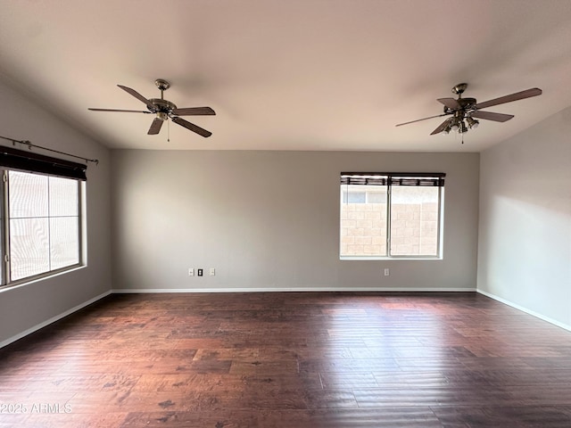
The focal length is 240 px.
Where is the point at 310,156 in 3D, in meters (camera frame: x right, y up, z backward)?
(0.44, 1.02, -4.27)

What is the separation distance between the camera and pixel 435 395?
6.30 feet

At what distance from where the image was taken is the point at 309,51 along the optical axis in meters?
2.13

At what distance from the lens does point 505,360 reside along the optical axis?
2357mm

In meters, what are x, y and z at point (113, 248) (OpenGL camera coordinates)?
(-3.00, -0.60, -4.20)

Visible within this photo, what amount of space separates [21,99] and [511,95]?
4.91 m

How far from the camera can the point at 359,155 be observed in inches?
169

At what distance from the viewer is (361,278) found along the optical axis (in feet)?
14.2

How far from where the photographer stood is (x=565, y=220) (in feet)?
10.1

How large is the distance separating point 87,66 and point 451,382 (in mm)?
4399

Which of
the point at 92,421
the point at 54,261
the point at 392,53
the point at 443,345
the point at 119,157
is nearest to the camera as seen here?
the point at 92,421

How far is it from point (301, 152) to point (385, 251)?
2408mm

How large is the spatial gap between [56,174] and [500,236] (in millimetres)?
6624

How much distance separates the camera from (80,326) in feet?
9.87

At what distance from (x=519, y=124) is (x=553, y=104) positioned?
0.46 metres

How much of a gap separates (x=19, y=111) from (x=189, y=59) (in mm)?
2194

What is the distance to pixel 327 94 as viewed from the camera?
2719mm

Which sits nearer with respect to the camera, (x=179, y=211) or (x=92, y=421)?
(x=92, y=421)

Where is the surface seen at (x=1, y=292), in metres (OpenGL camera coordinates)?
(-2.98, -0.82, -2.52)

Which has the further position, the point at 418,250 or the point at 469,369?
the point at 418,250

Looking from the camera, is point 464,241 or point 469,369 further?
point 464,241

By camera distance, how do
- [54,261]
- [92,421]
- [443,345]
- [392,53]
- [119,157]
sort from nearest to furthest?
[92,421], [392,53], [443,345], [54,261], [119,157]

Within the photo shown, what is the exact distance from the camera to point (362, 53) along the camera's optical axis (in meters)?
2.14
